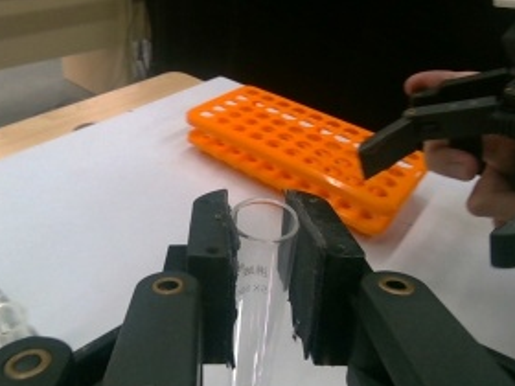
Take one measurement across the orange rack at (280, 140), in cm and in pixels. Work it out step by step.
True size ≈ 23.9 cm
Opposite edges: (194, 108), (405, 199)
Size in the image = √((405 − 194)² + (199 − 108)²) = 230 px
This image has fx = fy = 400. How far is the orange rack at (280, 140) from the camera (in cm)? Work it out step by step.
Depth = focal length × true size / size in the image = 400 × 23.9 / 230 = 41.6 cm
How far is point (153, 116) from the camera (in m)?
0.53
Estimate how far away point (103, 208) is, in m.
0.38
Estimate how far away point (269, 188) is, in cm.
42.1
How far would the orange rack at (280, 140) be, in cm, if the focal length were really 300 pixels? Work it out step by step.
Depth = focal length × true size / size in the image = 300 × 23.9 / 230 = 31.2 cm
